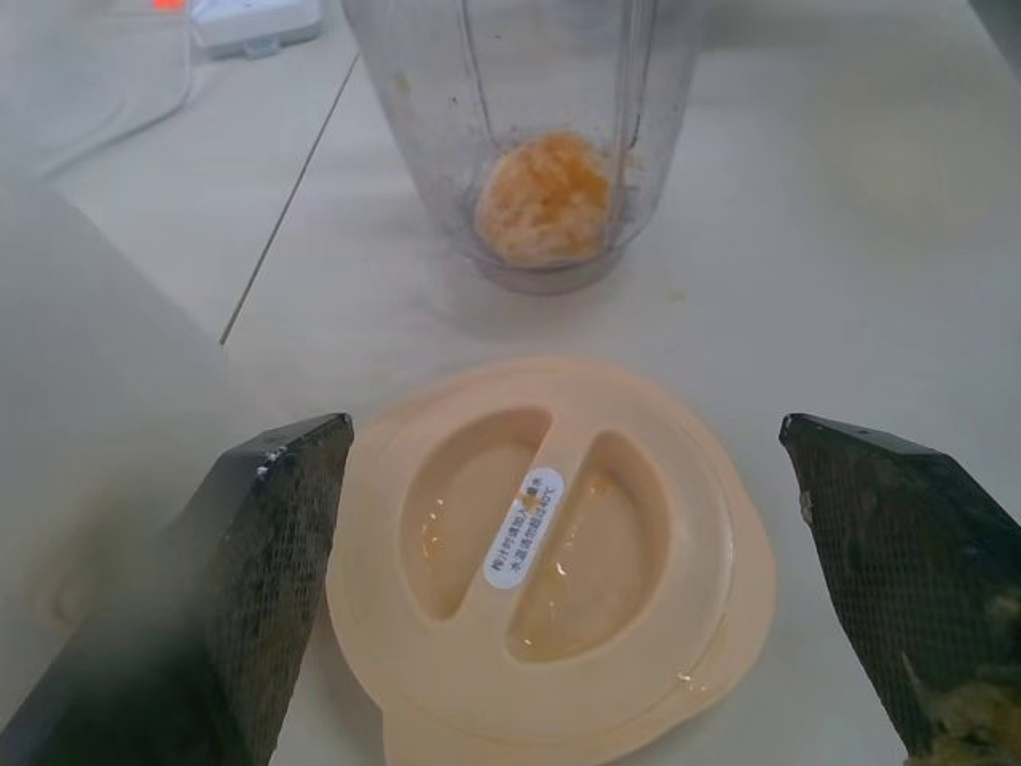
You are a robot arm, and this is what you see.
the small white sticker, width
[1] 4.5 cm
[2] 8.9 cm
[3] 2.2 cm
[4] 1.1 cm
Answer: [4]
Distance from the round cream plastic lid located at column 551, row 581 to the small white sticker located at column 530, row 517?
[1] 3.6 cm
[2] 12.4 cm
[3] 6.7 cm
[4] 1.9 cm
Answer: [4]
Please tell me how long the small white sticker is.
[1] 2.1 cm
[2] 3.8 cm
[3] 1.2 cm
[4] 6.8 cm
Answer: [2]
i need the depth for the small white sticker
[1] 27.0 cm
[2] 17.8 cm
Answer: [2]
